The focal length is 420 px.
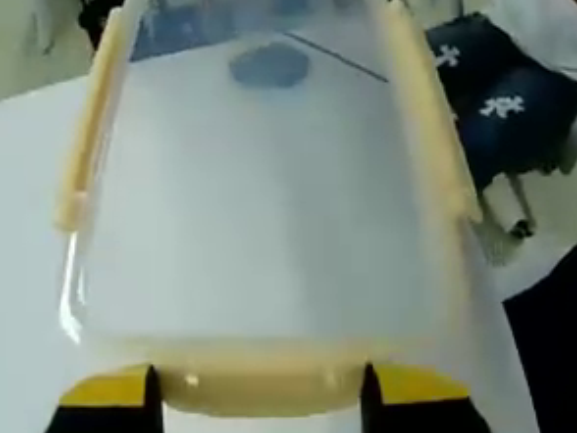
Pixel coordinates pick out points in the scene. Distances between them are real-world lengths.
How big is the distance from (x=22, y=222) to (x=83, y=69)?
1455 millimetres

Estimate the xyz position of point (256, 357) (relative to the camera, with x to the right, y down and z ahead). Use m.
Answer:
(-0.008, 0.039, 0.109)

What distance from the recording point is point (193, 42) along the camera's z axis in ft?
0.655

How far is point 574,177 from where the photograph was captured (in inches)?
50.35

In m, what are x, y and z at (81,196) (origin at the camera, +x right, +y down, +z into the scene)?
(-0.081, -0.006, 0.148)

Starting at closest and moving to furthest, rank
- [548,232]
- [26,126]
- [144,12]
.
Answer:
[144,12] < [26,126] < [548,232]

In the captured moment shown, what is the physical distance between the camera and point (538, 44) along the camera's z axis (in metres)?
0.760

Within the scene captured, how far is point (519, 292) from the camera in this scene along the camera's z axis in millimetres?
542

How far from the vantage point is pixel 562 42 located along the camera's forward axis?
729mm

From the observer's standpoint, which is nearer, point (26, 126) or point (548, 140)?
point (26, 126)

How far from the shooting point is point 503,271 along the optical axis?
56.1 cm

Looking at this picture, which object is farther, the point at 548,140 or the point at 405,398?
the point at 548,140

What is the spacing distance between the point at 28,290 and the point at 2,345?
0.068 meters

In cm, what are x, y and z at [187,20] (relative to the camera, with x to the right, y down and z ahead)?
(-5.3, -10.4, 19.8)

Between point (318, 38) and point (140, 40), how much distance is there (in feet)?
0.310

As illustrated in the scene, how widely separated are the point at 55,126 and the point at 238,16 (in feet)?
1.264

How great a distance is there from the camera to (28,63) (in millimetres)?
1626

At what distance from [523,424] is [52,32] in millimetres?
2308

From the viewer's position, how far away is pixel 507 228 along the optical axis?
3.898 feet

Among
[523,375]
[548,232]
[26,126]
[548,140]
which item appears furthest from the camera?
[548,232]

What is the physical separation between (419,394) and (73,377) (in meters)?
0.346

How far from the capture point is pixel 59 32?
67.76 inches
